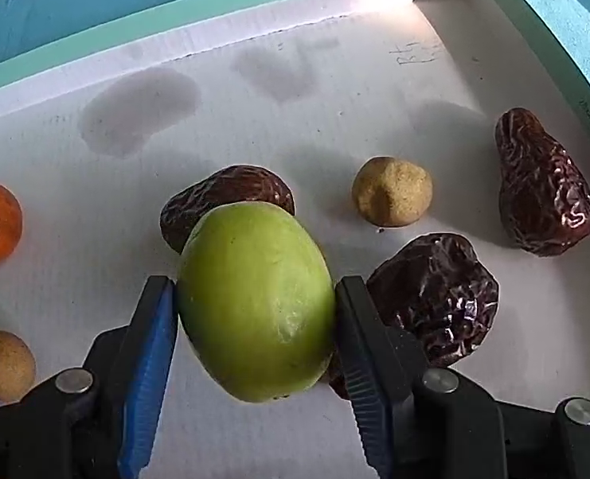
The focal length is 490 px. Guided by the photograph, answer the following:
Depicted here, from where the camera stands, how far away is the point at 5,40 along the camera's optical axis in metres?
0.26

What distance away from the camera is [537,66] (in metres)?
0.18

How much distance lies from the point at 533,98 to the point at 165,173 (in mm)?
158

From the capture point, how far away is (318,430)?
146mm

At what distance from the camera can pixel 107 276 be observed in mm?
177

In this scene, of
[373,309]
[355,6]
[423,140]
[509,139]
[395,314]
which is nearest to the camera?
[373,309]

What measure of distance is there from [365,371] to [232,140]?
128 millimetres

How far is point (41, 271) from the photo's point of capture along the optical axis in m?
0.18

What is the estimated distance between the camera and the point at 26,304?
6.89 inches

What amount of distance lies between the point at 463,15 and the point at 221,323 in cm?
19.0

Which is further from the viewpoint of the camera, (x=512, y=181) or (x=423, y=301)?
(x=512, y=181)

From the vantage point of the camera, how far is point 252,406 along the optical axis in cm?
15.2

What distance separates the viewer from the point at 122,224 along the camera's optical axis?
186mm

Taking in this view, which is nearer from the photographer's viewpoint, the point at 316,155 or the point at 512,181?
the point at 512,181

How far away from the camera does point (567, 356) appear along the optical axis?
14.3 cm

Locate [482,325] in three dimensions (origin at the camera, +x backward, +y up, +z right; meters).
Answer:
(-0.129, -0.025, 0.052)

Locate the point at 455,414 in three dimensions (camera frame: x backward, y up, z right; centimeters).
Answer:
(-7.7, -3.1, 2.7)

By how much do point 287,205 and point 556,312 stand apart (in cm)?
10.0

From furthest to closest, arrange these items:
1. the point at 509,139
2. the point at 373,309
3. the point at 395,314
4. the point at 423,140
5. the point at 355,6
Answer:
the point at 355,6 > the point at 423,140 > the point at 509,139 > the point at 395,314 > the point at 373,309

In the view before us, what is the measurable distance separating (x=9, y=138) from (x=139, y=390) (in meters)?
0.20

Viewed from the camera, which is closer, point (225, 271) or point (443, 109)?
point (225, 271)

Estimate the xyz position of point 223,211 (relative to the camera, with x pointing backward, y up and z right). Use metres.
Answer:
(-0.121, 0.007, -0.018)

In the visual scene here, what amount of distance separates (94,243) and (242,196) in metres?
0.07
